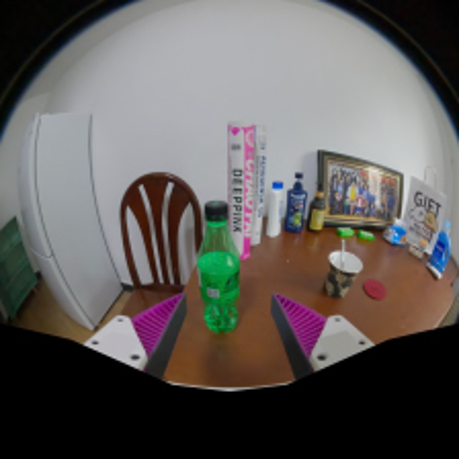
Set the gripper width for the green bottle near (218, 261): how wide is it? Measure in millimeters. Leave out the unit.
57
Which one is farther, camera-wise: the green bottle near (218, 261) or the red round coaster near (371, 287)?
red round coaster
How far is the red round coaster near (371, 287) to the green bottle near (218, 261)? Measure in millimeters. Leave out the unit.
466
